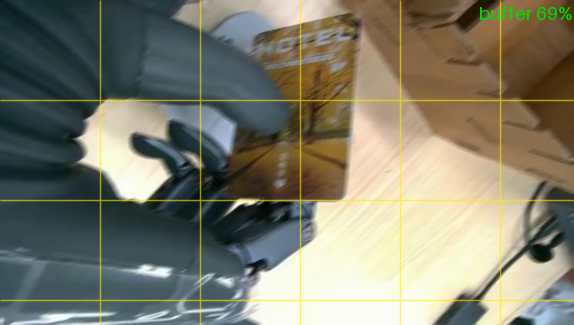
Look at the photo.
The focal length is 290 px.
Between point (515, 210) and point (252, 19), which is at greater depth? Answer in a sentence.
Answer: My answer is point (515, 210).
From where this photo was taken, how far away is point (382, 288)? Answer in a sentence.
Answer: The depth is 13.6in.
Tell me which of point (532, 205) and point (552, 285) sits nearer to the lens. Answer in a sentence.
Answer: I'd say point (532, 205).
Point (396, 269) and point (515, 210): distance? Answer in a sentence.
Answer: That's roughly 7.1in.
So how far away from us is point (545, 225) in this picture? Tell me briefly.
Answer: 15.0in or so.
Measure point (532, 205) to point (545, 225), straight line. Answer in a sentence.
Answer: They're about 1.8in apart.
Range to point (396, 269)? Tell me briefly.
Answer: Depth: 13.4in.
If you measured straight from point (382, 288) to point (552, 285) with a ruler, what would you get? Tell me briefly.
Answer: Close to 13.2in.
